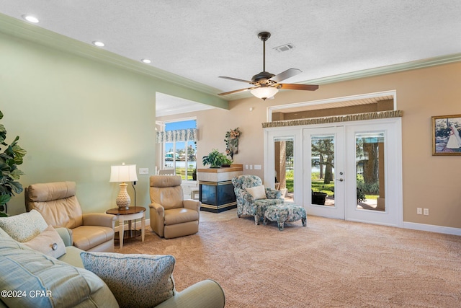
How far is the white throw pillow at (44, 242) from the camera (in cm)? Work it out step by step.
Edges: (25, 245), (53, 227)
Actual size: about 28.0 cm
Size in the image = sqrt((53 - 25)^2 + (245 - 227)^2) = 33 px
Focal length: about 260 px
Distance from the camera = focal length * actual size / size in the image = 260 * 28.0 / 33 = 220.6 cm
